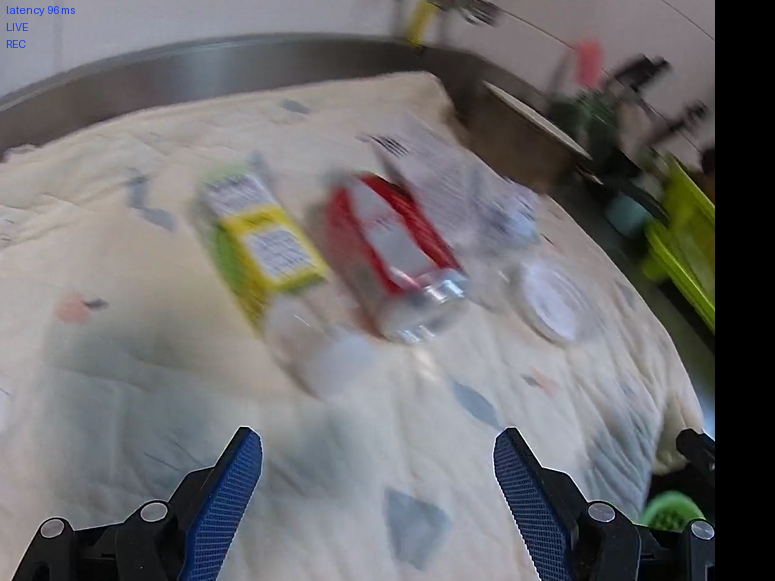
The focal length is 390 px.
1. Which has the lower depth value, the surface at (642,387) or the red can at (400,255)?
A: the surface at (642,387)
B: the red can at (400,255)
B
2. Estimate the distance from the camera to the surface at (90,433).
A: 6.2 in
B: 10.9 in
A
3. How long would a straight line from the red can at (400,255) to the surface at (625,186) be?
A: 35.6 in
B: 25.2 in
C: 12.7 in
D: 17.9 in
D
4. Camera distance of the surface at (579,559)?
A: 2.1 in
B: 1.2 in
A
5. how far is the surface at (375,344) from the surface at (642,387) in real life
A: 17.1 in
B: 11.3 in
B
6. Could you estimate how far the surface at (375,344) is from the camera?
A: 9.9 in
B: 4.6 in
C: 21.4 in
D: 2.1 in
A
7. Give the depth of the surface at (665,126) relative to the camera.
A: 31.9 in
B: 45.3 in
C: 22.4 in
C
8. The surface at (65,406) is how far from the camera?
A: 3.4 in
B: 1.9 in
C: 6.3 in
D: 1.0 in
C
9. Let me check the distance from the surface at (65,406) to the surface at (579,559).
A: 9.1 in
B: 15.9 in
A
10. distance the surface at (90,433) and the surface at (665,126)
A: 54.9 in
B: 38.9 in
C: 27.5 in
B
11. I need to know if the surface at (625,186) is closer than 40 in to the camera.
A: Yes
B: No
A
